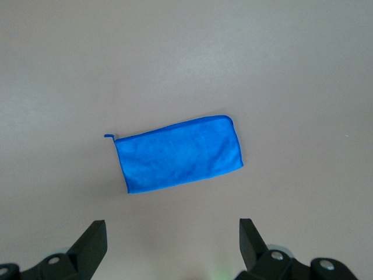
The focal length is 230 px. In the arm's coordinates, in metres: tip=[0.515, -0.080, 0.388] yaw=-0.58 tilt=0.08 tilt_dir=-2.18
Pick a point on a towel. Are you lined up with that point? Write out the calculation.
Towel: at (179, 153)
Where the gripper would land: (182, 134)
Error right in the picture ≈ -0.008 m
Error up in the picture ≈ -0.046 m
Picture right, in the arm's axes = (cos(yaw), sin(yaw)) = (cos(-0.58), sin(-0.58)) = (0.836, -0.548)
Picture up, in the arm's axes = (-sin(yaw), cos(yaw)) = (0.548, 0.836)
Move = error right × picture right + error up × picture up = -0.008 × (0.836, -0.548) + (-0.046) × (0.548, 0.836) = (-0.032, -0.034) m
New position = tip + move = (0.515, -0.080) + (-0.032, -0.034) = (0.483, -0.114) m
Length of the move = √((-0.032)² + (-0.034)²) = 0.047 m
Lined up (within 0.02 m)? 0.047 ≥ 0.02, so no
